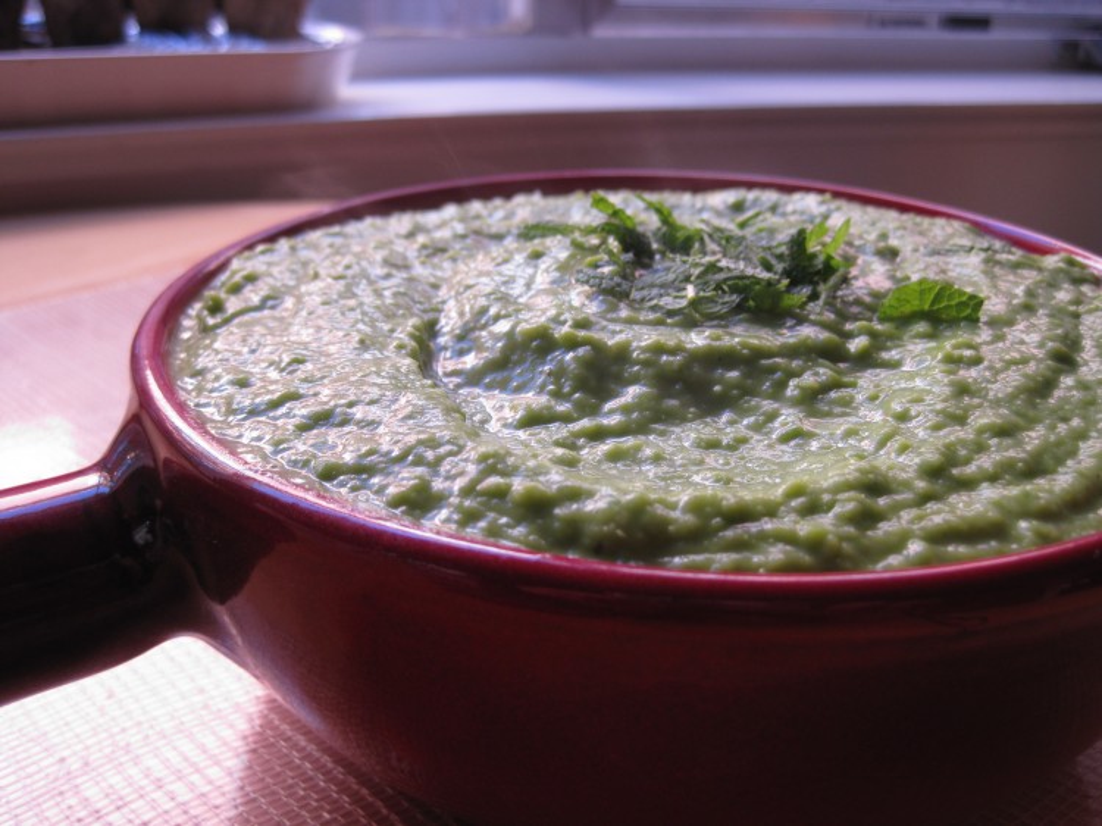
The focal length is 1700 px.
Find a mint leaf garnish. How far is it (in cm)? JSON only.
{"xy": [700, 260], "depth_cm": 22.4}
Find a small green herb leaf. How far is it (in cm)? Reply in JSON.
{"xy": [930, 302], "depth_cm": 21.4}
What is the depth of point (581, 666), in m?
0.160
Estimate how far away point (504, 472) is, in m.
0.179
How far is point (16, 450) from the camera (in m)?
0.252
